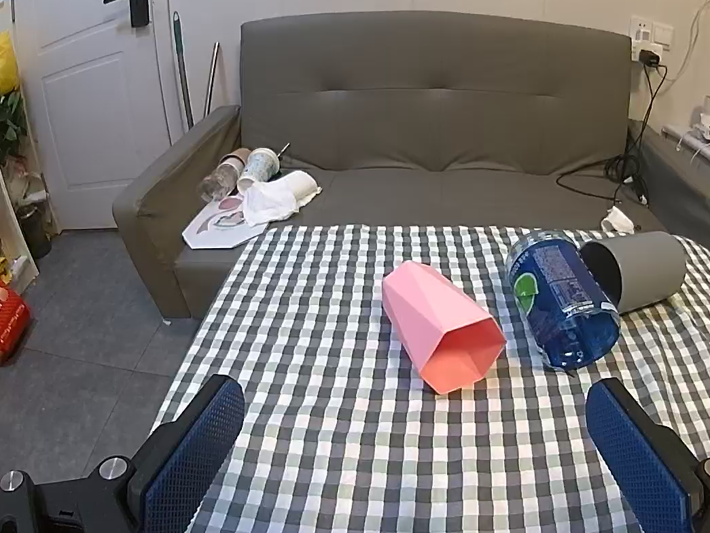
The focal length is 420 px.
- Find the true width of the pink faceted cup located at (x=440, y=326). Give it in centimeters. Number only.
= 5.7
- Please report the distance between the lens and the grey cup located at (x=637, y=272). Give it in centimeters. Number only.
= 32.7
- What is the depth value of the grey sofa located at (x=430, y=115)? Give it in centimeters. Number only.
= 110.7
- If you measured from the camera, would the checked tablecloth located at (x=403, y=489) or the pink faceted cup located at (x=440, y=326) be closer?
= checked tablecloth
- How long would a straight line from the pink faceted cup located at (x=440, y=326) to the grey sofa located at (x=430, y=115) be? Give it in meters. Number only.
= 0.951
